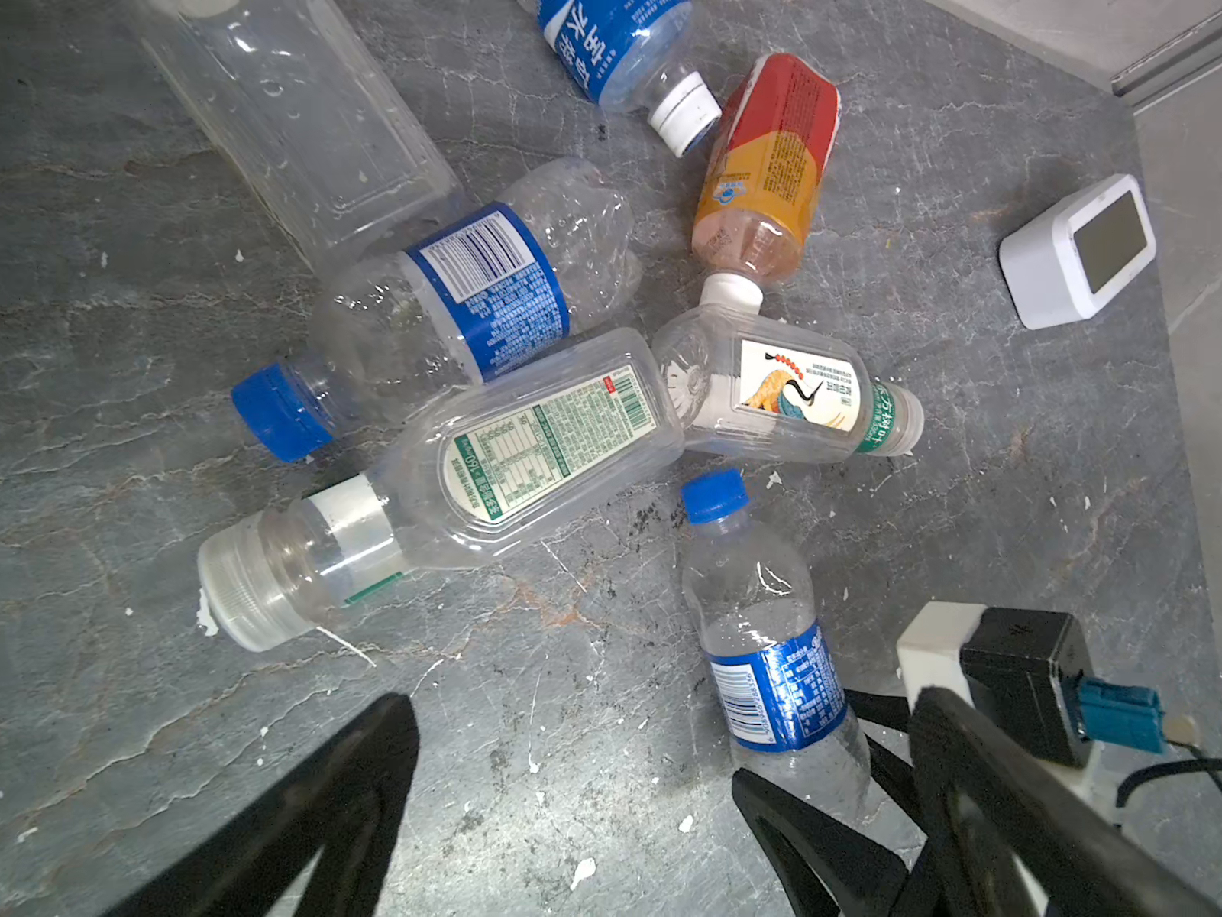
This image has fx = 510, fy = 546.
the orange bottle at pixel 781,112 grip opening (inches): 2.2
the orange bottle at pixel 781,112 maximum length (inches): 4.3
